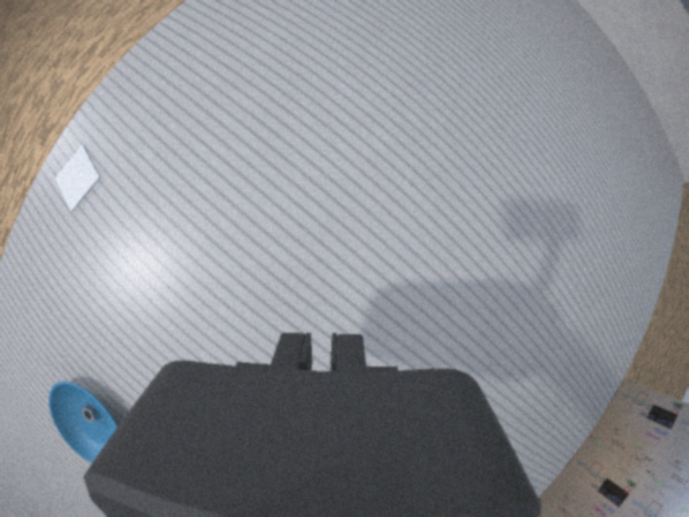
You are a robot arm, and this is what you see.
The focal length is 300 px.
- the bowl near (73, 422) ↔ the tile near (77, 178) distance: 257 millimeters
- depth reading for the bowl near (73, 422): 195 millimeters
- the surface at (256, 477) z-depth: 49 millimeters
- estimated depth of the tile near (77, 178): 194 millimeters
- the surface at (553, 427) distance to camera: 289 millimeters
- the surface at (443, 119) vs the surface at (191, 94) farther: The surface at (443, 119)
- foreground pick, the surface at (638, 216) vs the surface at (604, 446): The surface at (638, 216)
